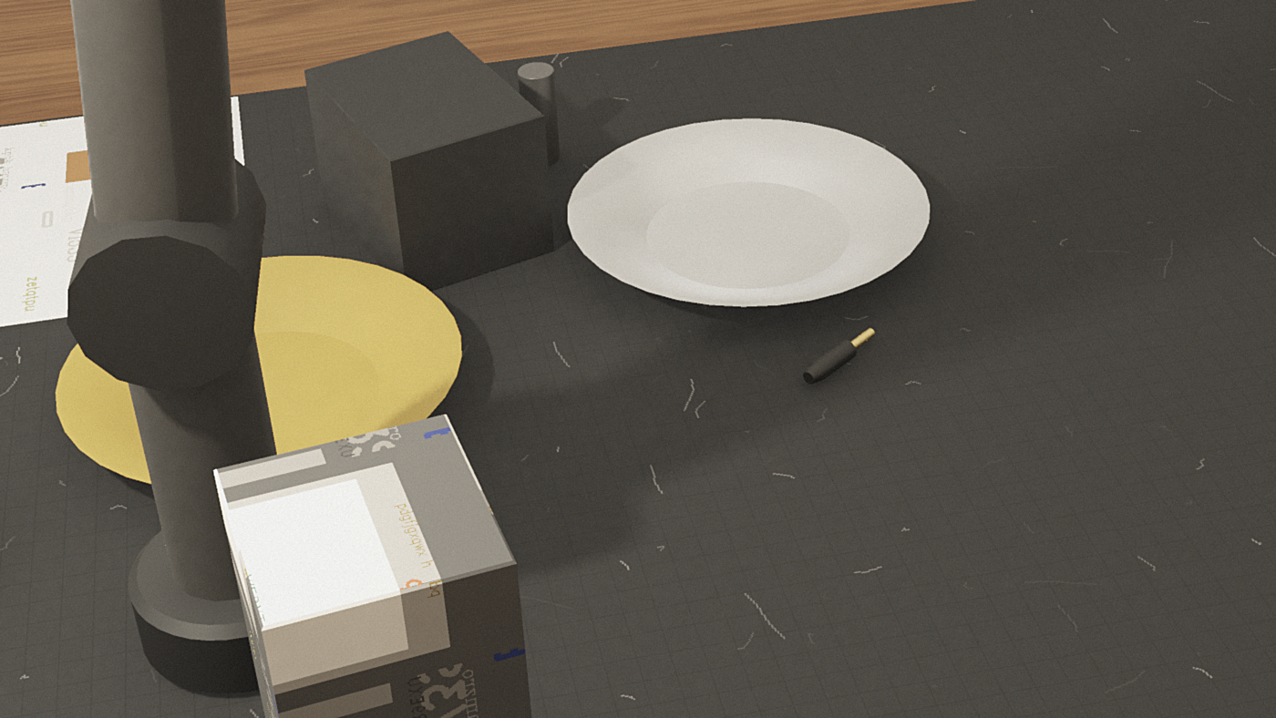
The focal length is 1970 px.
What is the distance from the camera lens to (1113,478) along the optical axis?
83.0 centimetres

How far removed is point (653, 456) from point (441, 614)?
32.8 cm

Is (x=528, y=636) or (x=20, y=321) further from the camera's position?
(x=20, y=321)

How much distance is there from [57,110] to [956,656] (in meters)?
1.976

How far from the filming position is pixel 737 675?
2.439 feet

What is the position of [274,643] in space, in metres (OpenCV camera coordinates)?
(-0.095, 0.075, 0.518)

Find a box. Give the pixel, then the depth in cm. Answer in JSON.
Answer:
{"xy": [431, 160], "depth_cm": 92.9}

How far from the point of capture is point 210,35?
618mm

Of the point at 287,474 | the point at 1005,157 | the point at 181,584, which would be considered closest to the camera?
the point at 287,474

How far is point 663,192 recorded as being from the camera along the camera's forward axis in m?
1.023

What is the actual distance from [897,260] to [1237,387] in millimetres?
166

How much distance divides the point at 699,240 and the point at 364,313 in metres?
0.174

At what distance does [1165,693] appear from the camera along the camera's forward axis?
727 millimetres

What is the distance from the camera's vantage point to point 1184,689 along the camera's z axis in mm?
729

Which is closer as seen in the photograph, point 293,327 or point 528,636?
point 528,636

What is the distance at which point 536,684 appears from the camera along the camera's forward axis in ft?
2.440

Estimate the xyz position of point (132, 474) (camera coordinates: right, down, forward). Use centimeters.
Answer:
(-21.1, 4.8, 82.3)

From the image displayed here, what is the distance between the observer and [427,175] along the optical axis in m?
0.932
